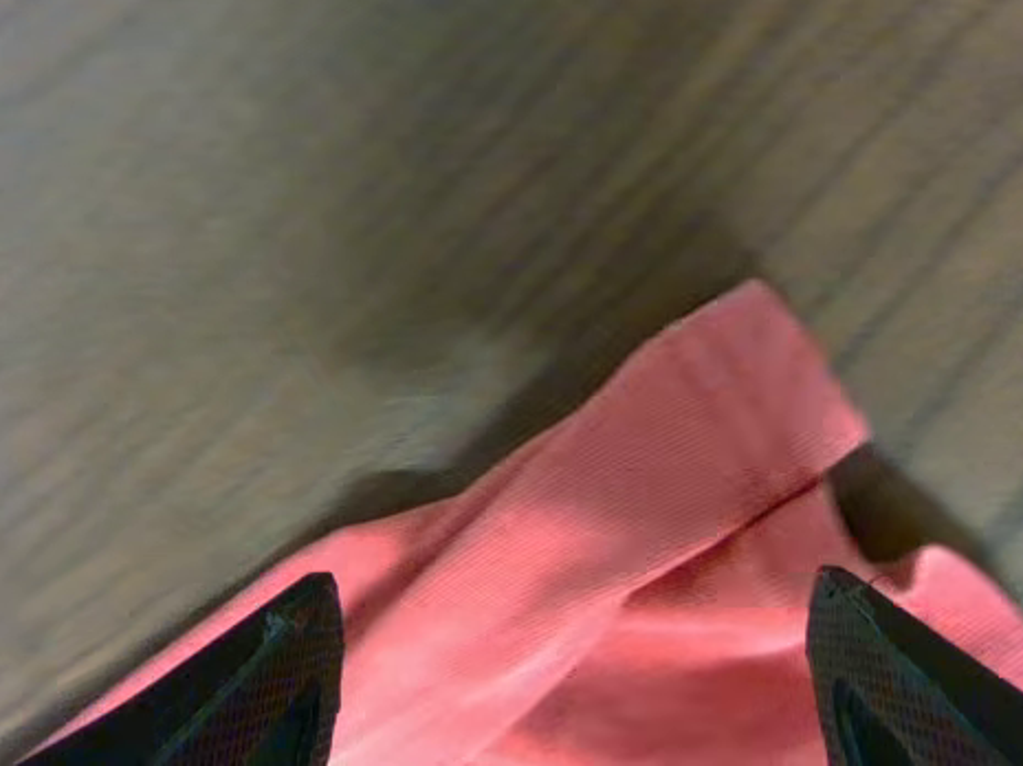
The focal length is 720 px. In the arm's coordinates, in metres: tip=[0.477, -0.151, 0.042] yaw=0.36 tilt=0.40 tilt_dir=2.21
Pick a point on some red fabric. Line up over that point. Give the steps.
Red fabric: pixel (647, 674)
Spot straight below the gripper: (591, 554)
Offset right in the image ≈ 0.010 m
Offset up in the image ≈ -0.027 m
Image right, in the arm's axes = (cos(yaw), sin(yaw)) = (cos(0.36), sin(0.36)) = (0.936, 0.352)
Image up, in the arm's axes = (-sin(yaw), cos(yaw)) = (-0.352, 0.936)
Move = offset right * image right + offset up * image up = 0.010 * (0.936, 0.352) + (-0.027) * (-0.352, 0.936) = (0.019, -0.022) m
New position = tip + move = (0.477, -0.151) + (0.019, -0.022) = (0.496, -0.173) m
Length of the move = sqrt(0.019^2 + (-0.022)^2) = 0.029 m
Lined up to begin with (within 0.02 m)? 0.029 >= 0.02, so no
